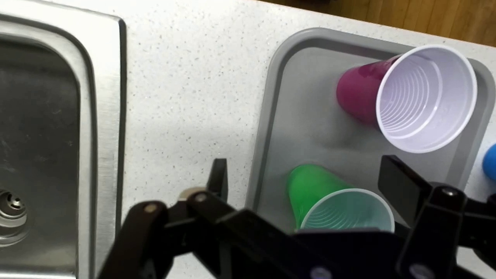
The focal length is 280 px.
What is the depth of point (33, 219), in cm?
47.6
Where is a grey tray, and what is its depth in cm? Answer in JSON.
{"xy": [309, 132], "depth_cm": 35.9}
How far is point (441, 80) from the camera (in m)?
0.268
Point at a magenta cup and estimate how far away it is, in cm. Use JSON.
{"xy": [407, 93], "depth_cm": 31.1}
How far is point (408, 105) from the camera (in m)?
0.308
